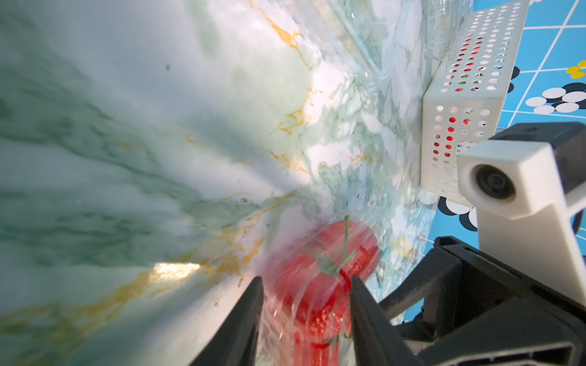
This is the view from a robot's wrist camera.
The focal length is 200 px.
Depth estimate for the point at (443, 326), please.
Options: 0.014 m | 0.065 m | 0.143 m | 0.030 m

0.143 m

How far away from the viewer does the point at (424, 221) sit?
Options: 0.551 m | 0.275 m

0.551 m

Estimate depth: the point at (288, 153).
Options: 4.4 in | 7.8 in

4.4 in

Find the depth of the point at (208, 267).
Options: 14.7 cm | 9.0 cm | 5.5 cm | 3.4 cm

9.0 cm

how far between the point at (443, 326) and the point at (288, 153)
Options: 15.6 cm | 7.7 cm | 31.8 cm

15.6 cm

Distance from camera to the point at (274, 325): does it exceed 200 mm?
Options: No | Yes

No

